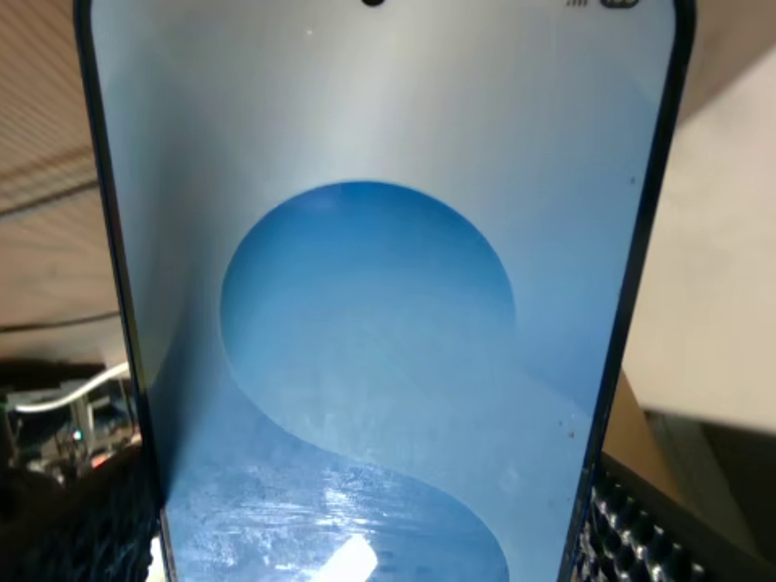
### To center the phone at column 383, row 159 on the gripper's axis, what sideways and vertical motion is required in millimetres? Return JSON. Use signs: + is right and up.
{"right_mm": 3, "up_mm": 58}

